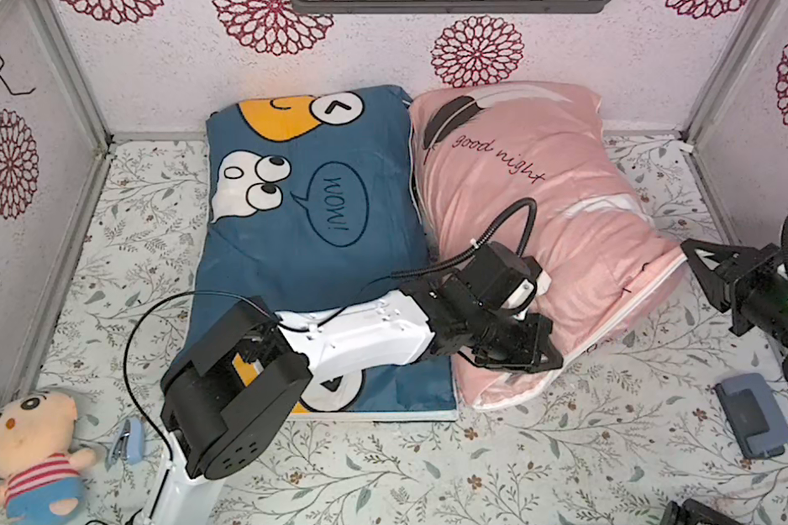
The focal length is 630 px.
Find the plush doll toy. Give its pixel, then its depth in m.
(26, 441), 0.780 m
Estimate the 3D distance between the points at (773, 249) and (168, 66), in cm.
97.7
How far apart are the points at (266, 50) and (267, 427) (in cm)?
78.5
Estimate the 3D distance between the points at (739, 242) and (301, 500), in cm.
88.6
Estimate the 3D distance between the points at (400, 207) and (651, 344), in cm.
44.1
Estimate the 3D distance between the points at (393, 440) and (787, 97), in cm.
83.3
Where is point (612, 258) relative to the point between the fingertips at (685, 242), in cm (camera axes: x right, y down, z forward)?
-6.5, 2.5, 5.8
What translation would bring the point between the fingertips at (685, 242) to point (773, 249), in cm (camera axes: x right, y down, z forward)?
3.7, 0.0, -10.3
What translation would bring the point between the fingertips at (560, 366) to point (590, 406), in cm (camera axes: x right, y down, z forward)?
6.4, 7.8, 7.3
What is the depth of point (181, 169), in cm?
118.9
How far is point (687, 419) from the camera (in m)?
0.89
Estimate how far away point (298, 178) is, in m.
1.08
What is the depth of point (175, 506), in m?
0.57
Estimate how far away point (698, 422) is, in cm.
88.5
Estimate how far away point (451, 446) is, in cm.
86.6
